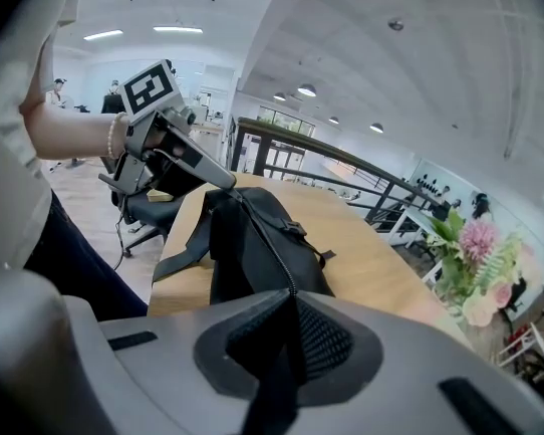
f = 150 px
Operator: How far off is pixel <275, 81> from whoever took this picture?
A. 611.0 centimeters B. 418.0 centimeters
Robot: B.
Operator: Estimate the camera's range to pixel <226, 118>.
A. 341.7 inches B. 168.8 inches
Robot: B.
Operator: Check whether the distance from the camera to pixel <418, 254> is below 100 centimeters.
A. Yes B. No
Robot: B.
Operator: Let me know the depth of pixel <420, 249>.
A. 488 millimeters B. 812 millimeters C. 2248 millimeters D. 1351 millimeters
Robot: C.
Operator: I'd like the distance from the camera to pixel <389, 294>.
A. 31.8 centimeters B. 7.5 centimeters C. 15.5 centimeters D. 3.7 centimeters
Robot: A.
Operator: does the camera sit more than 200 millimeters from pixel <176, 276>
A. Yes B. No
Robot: A.
